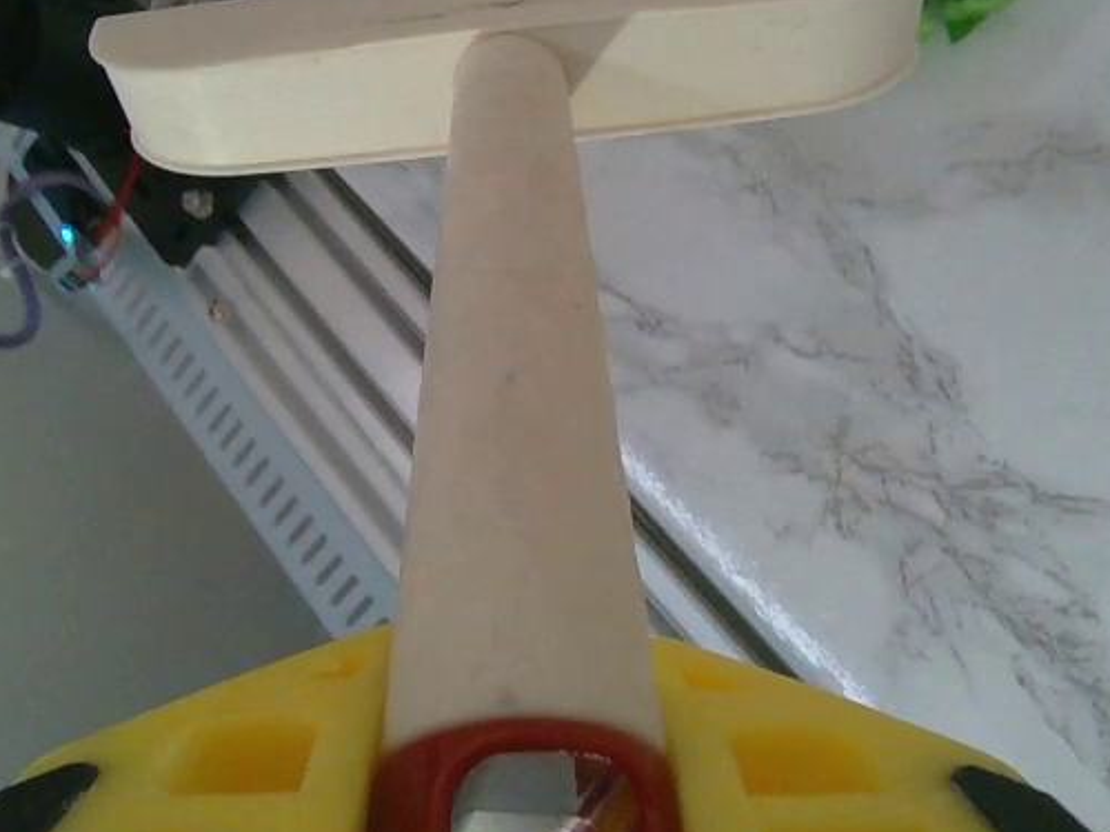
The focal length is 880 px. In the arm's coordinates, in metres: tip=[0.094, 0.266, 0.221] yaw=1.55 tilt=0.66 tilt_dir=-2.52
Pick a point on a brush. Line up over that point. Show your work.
Brush: pixel (513, 32)
Going straight down, the gripper lands at: (805, 500)
Offset right in the picture ≈ -0.022 m
Offset up in the picture ≈ 0.093 m
Picture right, in the arm's axes = (cos(yaw), sin(yaw)) = (cos(1.55), sin(1.55)) = (0.021, 1.000)
Picture up, in the arm's axes = (-sin(yaw), cos(yaw)) = (-1.000, 0.021)
Move = offset right * picture right + offset up * picture up = -0.022 * (0.021, 1.000) + 0.093 * (-1.000, 0.021) = (-0.093, -0.020) m
New position = tip + move = (0.094, 0.266) + (-0.093, -0.020) = (0.001, 0.246) m
Length of the move = sqrt((-0.093)^2 + (-0.020)^2) = 0.095 m
Lined up to begin with (within 0.02 m)? 0.095 >= 0.02, so no
